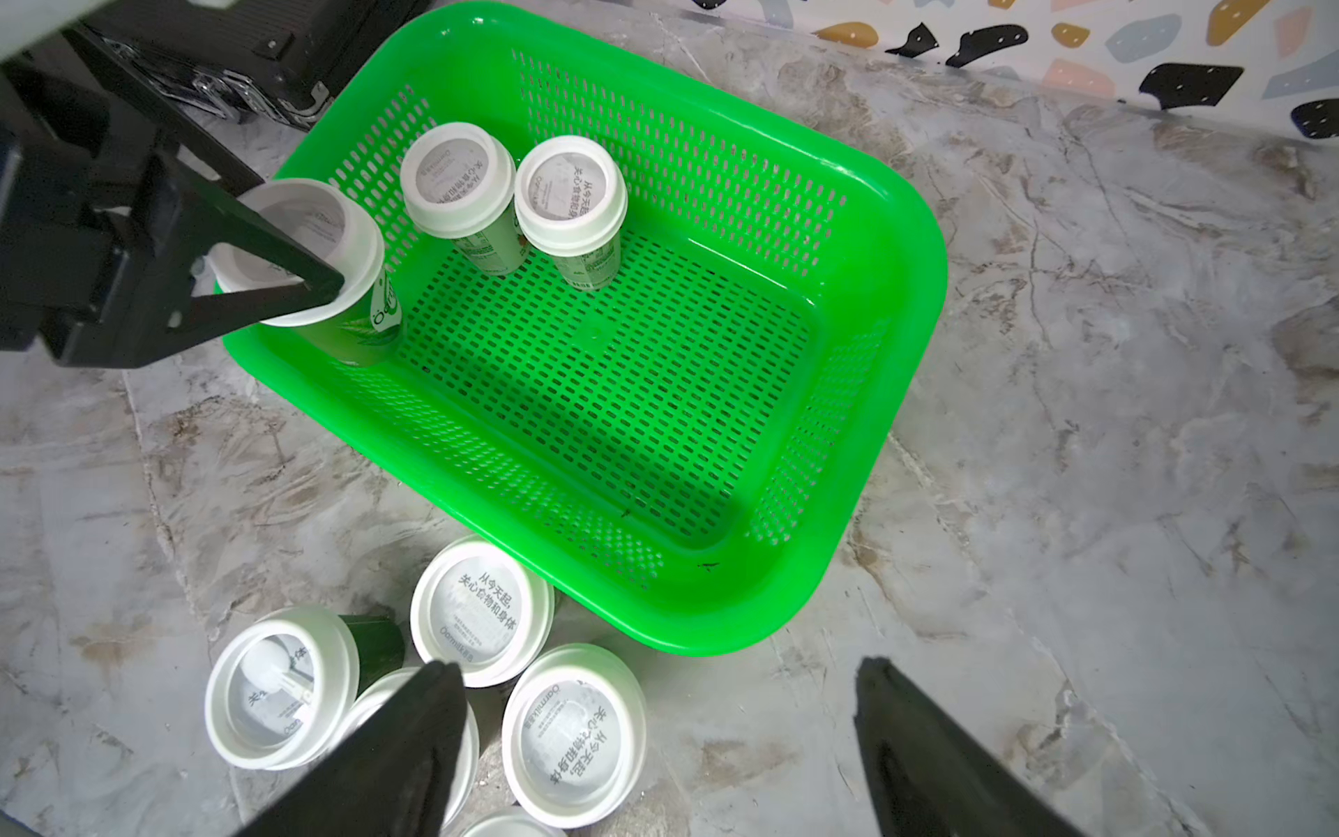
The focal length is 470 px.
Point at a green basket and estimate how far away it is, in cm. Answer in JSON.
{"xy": [648, 428], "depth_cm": 32.8}
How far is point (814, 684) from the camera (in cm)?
28.9
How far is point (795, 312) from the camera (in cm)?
34.2
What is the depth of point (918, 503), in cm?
31.0
